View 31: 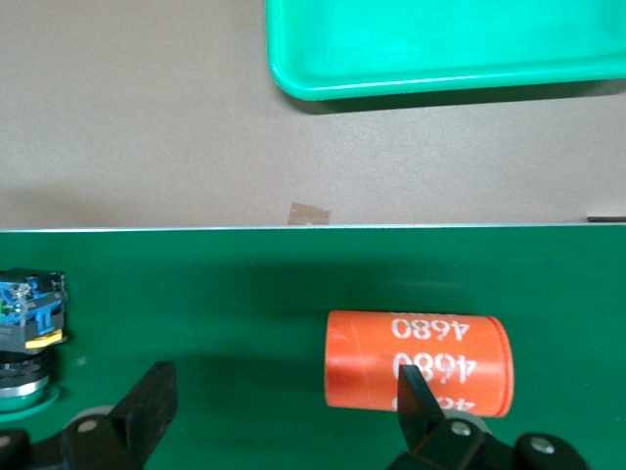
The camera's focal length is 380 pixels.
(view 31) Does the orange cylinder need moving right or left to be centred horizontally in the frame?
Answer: left
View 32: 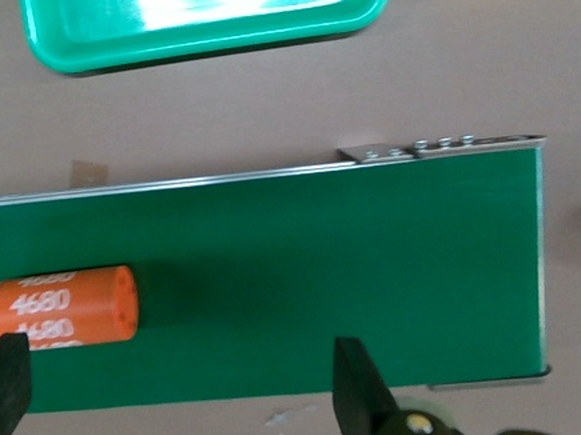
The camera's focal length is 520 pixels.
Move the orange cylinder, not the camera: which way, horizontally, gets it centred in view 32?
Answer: right
